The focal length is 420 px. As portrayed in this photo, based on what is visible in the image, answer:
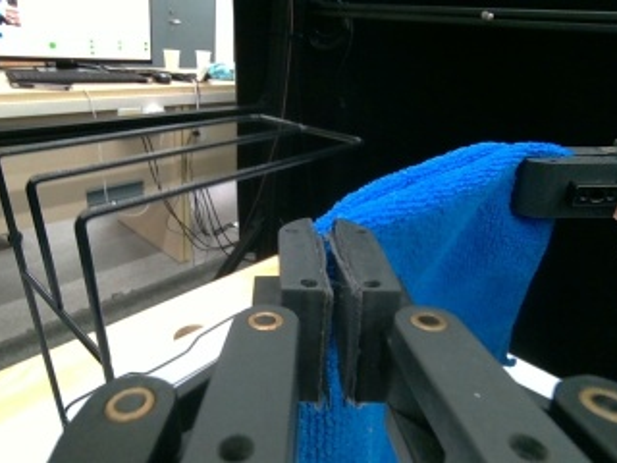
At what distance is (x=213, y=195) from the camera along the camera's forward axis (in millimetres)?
1926

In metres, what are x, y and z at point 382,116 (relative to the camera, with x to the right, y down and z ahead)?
(0.239, -0.374, 1.383)

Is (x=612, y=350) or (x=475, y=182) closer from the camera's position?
(x=475, y=182)

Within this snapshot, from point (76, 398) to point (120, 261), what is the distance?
1.47 meters

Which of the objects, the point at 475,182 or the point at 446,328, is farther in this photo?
the point at 475,182

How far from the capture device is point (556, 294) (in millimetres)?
1194

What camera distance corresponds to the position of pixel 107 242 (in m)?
1.87

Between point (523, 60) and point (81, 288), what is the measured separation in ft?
5.29

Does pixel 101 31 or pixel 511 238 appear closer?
pixel 511 238

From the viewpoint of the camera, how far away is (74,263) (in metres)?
1.69

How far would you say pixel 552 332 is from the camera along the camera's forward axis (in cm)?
123.2

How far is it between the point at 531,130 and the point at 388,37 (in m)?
0.50

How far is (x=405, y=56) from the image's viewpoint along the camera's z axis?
1271mm

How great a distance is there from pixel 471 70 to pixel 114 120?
951mm

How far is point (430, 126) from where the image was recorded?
4.210ft

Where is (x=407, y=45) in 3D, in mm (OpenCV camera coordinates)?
(291, -551, 1257)

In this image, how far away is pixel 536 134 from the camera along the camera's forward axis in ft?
3.61

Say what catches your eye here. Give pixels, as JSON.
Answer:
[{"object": "black wire rack", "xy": [160, 182]}]
